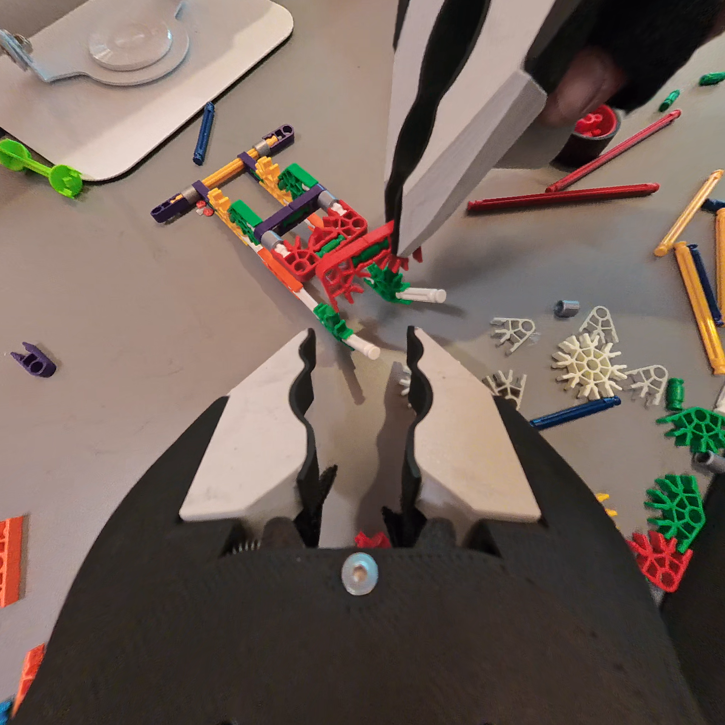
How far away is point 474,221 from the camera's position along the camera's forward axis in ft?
0.671

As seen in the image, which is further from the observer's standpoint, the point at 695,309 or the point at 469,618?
the point at 695,309

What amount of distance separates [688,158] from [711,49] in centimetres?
12.8

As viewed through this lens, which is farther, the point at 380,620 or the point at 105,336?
the point at 105,336

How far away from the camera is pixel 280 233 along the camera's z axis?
16.4 centimetres

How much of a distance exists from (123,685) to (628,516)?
0.667ft

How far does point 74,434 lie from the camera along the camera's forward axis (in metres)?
0.164

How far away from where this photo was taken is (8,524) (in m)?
0.146

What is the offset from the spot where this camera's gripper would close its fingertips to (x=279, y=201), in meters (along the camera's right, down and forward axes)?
(-0.057, -0.095, 0.057)

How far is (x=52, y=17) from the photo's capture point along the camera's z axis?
10.31 inches

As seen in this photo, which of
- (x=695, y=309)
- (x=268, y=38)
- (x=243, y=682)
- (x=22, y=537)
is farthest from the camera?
(x=268, y=38)

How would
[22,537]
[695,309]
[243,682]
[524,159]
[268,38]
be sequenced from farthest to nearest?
[268,38], [695,309], [22,537], [524,159], [243,682]

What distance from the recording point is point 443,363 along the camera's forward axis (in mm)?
106

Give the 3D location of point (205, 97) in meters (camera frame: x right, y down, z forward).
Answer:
(-0.119, -0.201, 0.231)

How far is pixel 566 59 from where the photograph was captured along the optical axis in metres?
0.076

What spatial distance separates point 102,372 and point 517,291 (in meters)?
0.252

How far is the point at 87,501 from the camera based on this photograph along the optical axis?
0.155m

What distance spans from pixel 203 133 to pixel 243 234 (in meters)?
0.100

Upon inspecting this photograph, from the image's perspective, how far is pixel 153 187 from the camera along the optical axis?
212 millimetres

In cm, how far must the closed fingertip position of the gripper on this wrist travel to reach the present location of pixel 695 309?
20.2

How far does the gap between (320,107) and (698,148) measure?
281 millimetres

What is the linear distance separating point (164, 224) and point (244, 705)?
244 millimetres

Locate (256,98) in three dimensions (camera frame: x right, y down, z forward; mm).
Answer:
(-82, -205, 237)

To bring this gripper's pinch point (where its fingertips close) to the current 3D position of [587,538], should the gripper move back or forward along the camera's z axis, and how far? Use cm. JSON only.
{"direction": "back", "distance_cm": 9.4}

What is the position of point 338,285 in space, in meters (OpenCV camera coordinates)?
(-0.011, -0.034, 0.135)

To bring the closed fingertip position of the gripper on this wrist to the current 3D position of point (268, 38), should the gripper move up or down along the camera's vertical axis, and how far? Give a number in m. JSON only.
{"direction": "up", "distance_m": 0.251}

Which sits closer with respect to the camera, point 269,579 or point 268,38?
point 269,579
